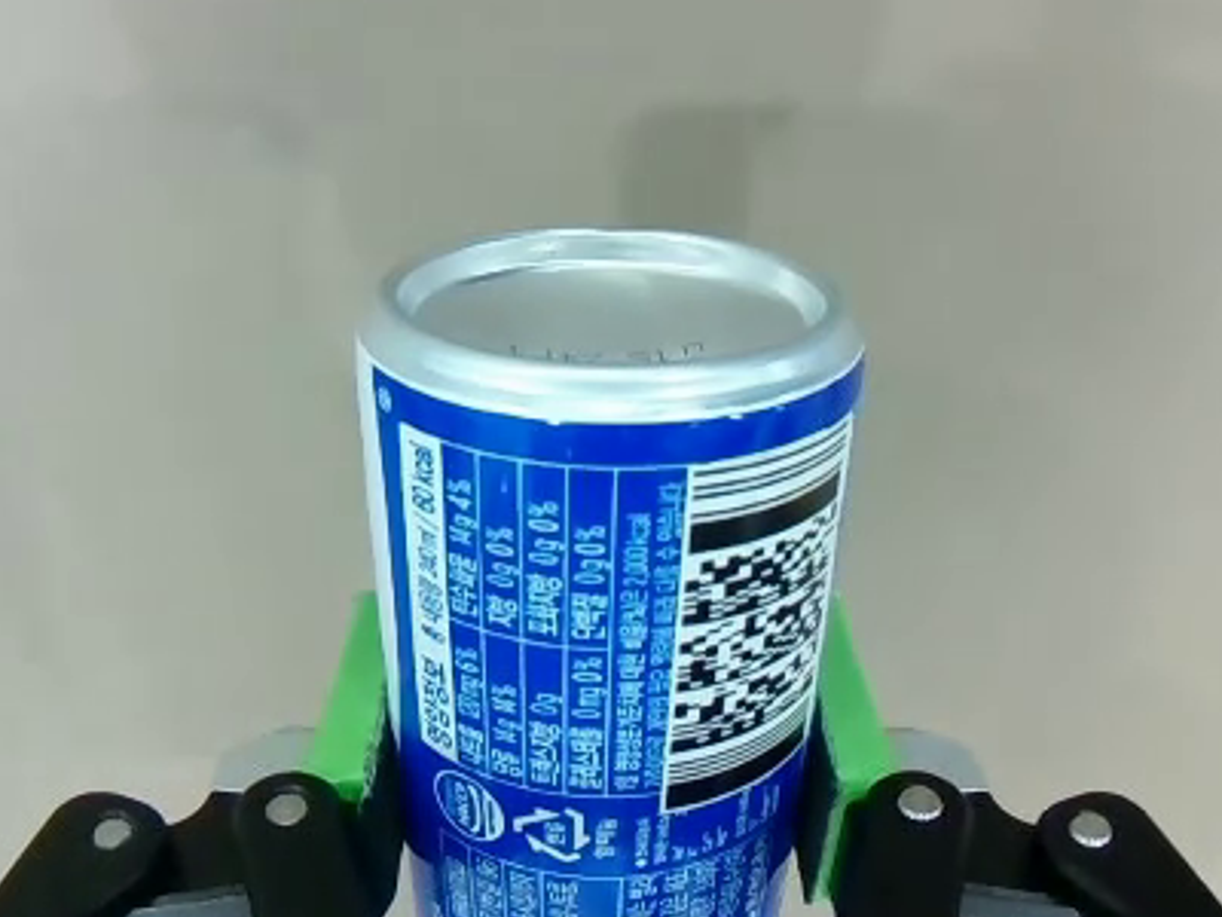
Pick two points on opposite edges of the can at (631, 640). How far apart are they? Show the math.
Actual size ≈ 4.4 cm
Edge pixels: (386, 640), (820, 640)
Apparent size = 820 - 386 = 434 px
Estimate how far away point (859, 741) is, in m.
0.116
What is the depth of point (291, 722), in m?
0.222
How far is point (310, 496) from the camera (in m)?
0.205
